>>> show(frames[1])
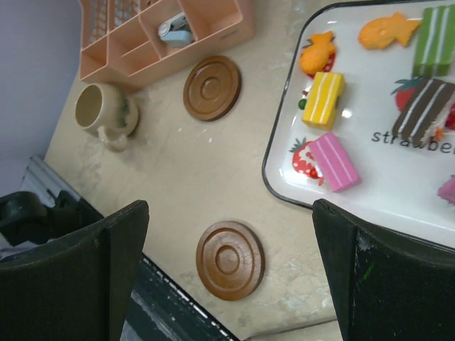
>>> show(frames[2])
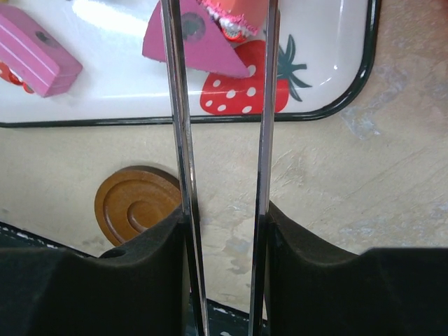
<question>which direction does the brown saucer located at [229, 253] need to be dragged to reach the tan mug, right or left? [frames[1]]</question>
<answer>left</answer>
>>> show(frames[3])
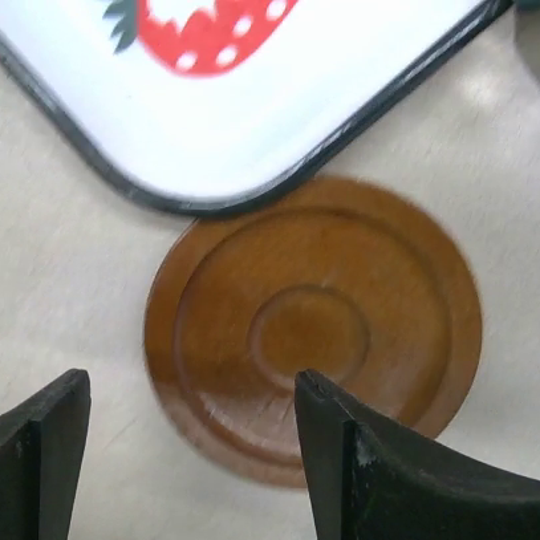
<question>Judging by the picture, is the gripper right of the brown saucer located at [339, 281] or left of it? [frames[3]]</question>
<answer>left</answer>
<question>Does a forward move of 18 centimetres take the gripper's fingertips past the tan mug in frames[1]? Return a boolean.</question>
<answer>false</answer>
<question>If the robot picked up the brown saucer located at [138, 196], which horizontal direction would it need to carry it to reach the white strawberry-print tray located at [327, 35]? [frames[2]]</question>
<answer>right</answer>
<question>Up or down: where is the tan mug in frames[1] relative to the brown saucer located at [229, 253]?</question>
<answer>up</answer>
